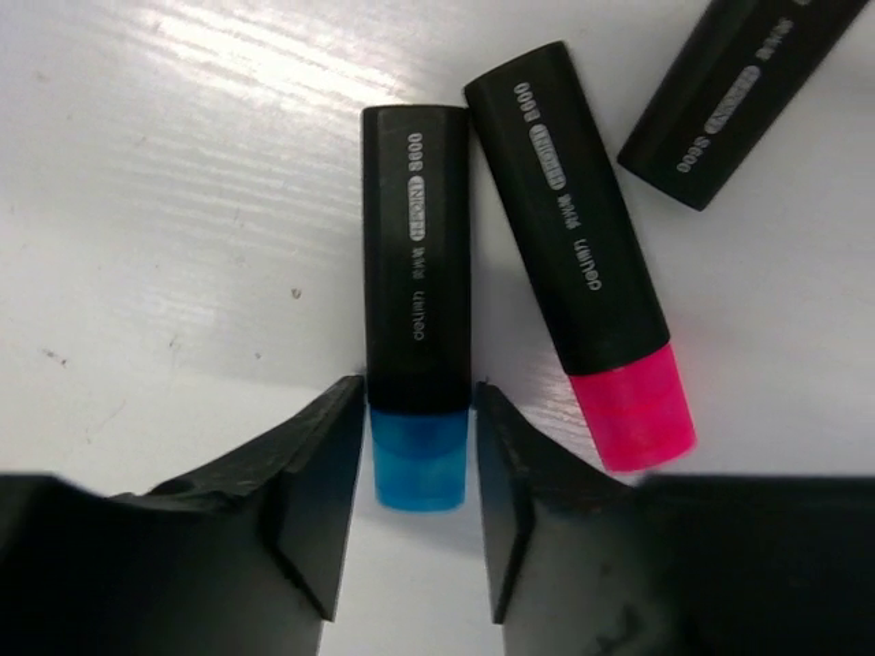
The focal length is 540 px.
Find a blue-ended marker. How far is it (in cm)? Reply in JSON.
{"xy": [414, 144], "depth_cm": 11.6}
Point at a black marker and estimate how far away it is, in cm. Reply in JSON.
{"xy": [752, 51], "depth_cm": 10.4}
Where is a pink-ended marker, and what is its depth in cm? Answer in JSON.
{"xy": [548, 160], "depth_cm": 11.4}
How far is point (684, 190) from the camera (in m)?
0.118
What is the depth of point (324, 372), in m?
0.151
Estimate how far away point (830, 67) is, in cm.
11.6
